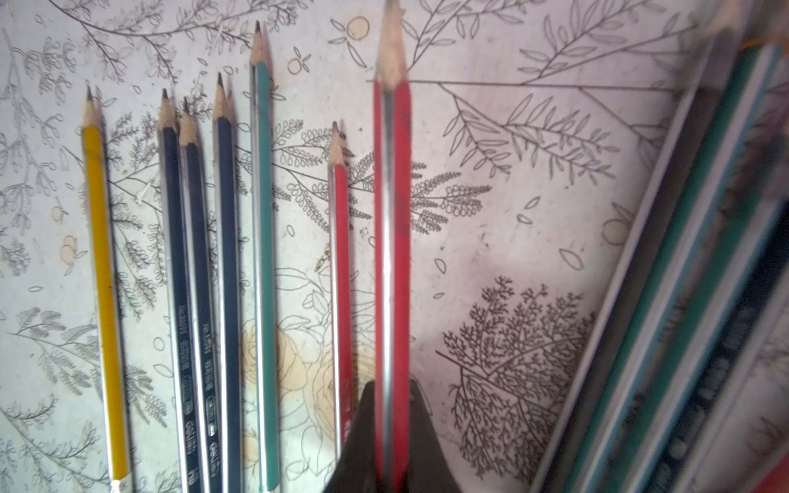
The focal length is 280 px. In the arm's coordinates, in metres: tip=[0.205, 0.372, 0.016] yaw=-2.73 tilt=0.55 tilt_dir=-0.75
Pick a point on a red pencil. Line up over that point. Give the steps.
Red pencil: at (338, 178)
Where the gripper would land: (394, 393)
Offset right in the image ~ -0.018 m
Offset up in the image ~ 0.072 m
Image right, in the arm's axes = (cos(yaw), sin(yaw)) = (cos(-2.73), sin(-2.73)) = (-0.916, -0.400)
Image up, in the arm's axes = (-sin(yaw), cos(yaw)) = (0.400, -0.916)
Move = offset right * image right + offset up * image up = -0.018 * (-0.916, -0.400) + 0.072 * (0.400, -0.916) = (0.045, -0.059) m
Target = tip + move = (0.205, 0.372) + (0.045, -0.059) = (0.250, 0.313) m
Length of the move = sqrt(0.045**2 + (-0.059)**2) = 0.074 m
Lined up already (within 0.02 m)? 0.074 >= 0.02, so no
